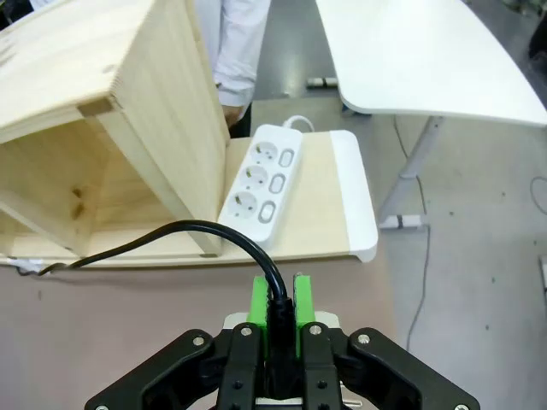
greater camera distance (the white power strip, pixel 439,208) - pixel 439,208
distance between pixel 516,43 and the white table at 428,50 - 116.1 in
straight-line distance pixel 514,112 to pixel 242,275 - 29.2 in
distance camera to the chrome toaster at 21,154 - can't see any chrome toaster
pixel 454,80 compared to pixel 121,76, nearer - pixel 121,76
